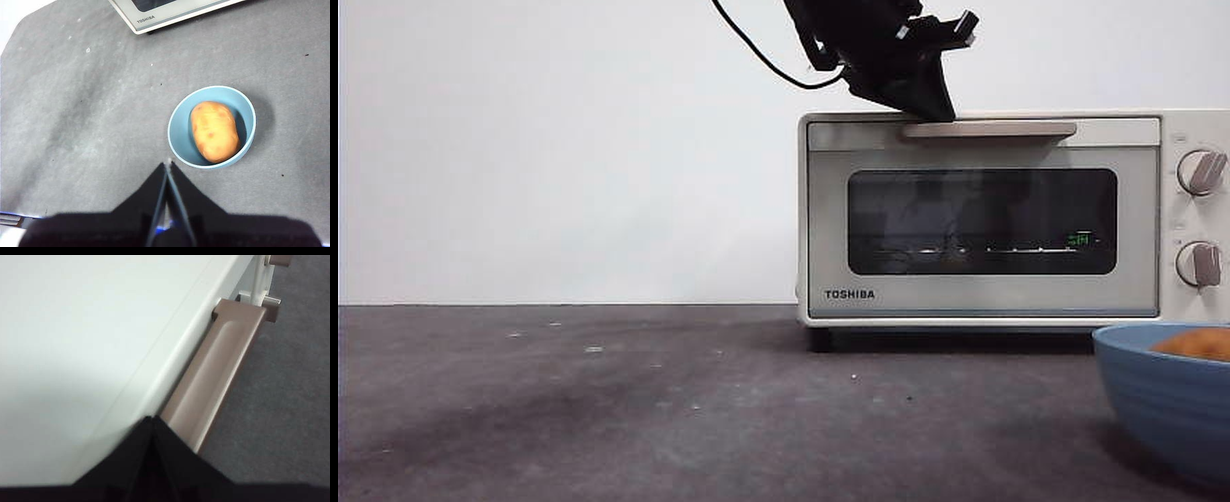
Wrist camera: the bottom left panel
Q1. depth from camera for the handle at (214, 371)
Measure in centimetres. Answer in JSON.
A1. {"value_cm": 15.4}

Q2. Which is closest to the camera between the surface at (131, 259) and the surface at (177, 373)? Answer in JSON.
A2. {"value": "surface at (177, 373)"}

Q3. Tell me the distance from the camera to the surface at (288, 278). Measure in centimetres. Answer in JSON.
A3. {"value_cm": 45.5}

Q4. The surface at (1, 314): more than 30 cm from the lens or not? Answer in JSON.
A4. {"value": false}

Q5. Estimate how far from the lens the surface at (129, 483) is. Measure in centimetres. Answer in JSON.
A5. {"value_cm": 8.0}

